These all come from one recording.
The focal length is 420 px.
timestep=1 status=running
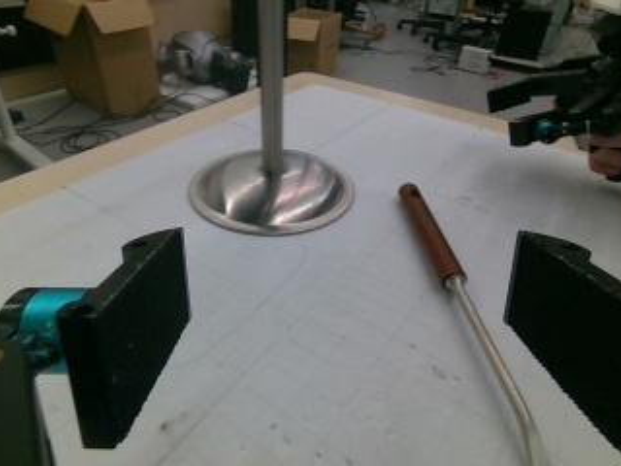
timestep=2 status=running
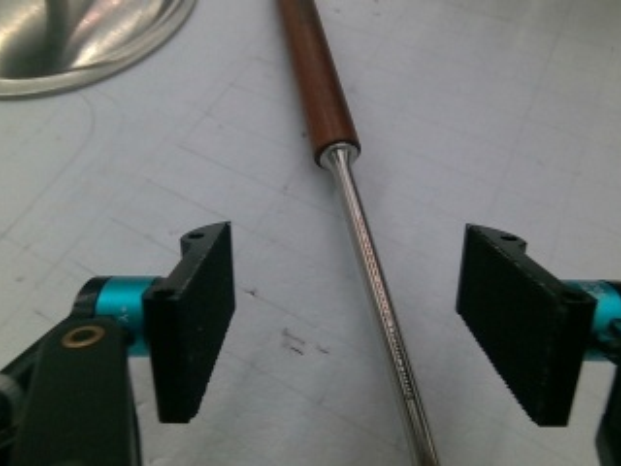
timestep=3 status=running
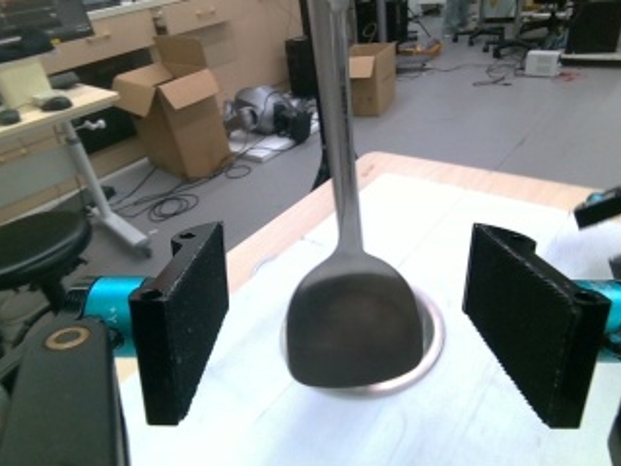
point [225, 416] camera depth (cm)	33.5
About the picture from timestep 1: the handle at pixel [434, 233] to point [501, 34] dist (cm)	370.1
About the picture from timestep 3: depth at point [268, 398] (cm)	34.4
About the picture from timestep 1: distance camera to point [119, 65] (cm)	196.0
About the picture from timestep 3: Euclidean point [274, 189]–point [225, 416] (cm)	174.2
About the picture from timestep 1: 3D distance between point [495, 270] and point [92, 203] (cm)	32.5
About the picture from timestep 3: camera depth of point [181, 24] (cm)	252.3
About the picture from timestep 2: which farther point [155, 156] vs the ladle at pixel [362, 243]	point [155, 156]
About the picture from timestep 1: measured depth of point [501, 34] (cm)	333.7
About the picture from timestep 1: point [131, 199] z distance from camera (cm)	35.8
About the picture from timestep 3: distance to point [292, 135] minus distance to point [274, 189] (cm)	37.9
